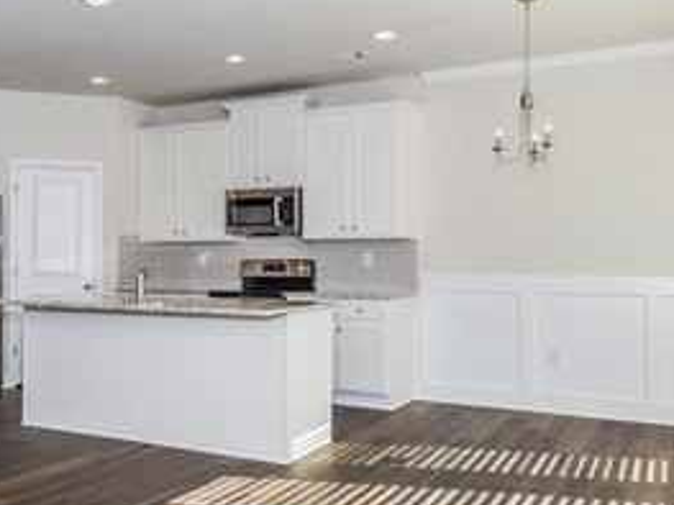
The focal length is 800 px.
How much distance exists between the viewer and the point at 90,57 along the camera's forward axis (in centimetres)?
589

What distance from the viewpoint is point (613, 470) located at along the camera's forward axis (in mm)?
4539

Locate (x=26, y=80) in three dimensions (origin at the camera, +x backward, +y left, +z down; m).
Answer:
(-6.59, 2.64, -1.46)

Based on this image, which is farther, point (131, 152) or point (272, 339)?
point (131, 152)

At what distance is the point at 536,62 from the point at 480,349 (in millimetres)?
2230

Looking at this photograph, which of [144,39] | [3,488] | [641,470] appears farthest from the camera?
[144,39]

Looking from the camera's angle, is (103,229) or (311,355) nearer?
(311,355)

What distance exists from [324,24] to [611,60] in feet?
7.22

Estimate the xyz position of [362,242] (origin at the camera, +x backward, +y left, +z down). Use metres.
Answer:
(-6.82, -0.20, -0.08)

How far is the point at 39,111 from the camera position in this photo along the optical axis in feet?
23.2

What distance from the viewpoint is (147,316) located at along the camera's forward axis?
4.79 metres

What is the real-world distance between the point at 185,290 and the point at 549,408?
136 inches

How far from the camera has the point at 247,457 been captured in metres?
4.52

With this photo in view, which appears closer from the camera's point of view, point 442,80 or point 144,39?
point 144,39

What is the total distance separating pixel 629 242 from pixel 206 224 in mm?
3519

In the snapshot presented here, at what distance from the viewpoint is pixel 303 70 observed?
6.49m

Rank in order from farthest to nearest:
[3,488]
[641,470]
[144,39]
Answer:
[144,39] → [641,470] → [3,488]

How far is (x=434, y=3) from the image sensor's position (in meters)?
4.86

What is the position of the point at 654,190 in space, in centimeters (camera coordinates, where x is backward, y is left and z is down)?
(-589, -221, -43)

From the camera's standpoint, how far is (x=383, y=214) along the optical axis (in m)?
6.48

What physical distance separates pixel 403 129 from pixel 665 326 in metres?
2.40

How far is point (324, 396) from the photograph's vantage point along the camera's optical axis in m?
5.00

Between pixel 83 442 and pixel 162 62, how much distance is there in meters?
2.95
